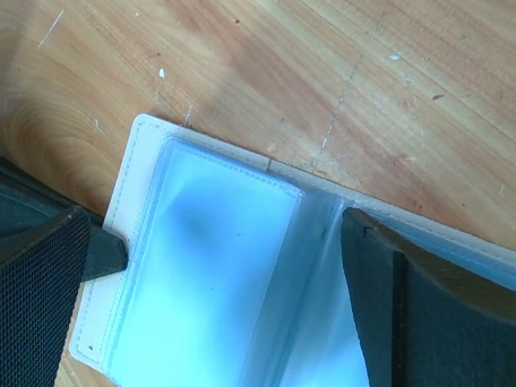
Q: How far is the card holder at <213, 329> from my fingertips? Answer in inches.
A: 1.6 inches
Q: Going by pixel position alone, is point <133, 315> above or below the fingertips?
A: below
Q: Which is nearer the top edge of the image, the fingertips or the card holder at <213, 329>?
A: the fingertips
